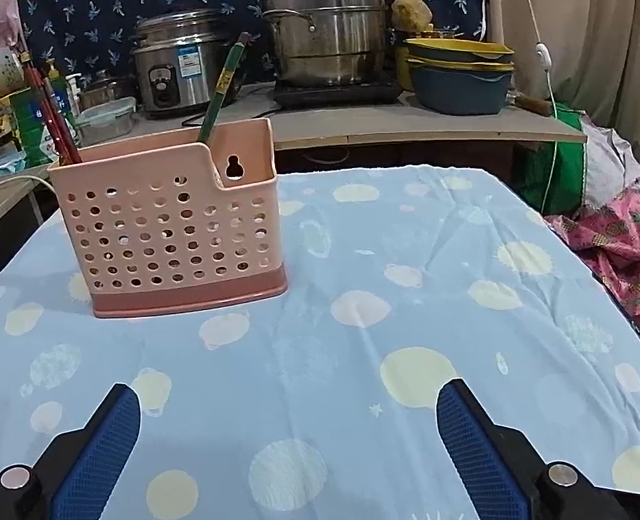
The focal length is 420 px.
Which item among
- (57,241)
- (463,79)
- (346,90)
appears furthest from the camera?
(346,90)

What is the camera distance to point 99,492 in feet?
0.234

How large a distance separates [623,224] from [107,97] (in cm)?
133.2

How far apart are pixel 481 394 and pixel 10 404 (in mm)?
361

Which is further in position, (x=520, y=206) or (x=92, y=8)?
(x=92, y=8)

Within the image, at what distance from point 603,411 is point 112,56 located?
4.692ft

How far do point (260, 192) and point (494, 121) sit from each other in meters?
0.636

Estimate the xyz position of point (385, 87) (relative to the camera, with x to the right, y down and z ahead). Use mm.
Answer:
(146, -373, 863)

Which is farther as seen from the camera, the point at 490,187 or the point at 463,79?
the point at 463,79

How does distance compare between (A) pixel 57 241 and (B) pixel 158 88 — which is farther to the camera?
(B) pixel 158 88

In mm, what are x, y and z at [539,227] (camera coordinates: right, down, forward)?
(261, -40, 457)

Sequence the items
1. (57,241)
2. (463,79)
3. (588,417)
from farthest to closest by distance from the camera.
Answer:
(463,79) → (57,241) → (588,417)

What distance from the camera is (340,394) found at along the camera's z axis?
275 mm

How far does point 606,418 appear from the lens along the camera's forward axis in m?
0.233

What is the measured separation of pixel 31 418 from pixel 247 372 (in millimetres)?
177

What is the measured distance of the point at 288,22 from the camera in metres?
0.790

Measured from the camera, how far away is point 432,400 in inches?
10.46

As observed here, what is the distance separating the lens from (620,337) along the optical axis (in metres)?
0.296

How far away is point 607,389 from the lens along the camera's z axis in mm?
253

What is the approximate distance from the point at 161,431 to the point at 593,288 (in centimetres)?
39.5

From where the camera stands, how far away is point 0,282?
40.6cm

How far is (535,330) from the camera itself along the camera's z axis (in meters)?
0.313

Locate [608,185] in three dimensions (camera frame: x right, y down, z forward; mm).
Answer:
(658, -174, 794)
